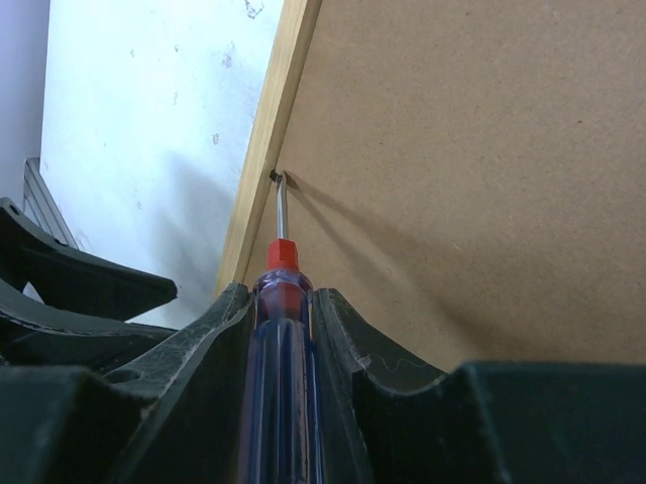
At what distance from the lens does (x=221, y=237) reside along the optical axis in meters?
0.28

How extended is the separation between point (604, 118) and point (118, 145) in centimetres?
36.1

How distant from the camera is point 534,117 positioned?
0.14 m

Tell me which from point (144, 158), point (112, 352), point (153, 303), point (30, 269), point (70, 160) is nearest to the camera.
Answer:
point (112, 352)

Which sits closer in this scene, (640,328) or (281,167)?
(640,328)

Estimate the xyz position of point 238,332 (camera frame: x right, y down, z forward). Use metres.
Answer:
(-0.021, 0.023, 0.109)

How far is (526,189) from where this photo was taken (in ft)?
0.48

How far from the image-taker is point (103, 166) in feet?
1.33

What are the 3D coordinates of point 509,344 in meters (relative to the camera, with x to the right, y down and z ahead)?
(0.065, 0.036, 0.157)

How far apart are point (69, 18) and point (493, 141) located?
46.4cm

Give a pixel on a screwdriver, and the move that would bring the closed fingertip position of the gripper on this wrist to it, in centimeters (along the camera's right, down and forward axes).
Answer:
[279, 353], offset (0.2, 1.3, -2.8)

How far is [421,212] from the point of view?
17.5cm

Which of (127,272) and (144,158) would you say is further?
(144,158)

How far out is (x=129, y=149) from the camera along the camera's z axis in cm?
36.0

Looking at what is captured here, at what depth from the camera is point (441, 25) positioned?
160mm

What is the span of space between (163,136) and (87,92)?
16.6 cm

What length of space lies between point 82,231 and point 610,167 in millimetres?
486

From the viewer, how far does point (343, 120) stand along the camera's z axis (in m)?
0.20
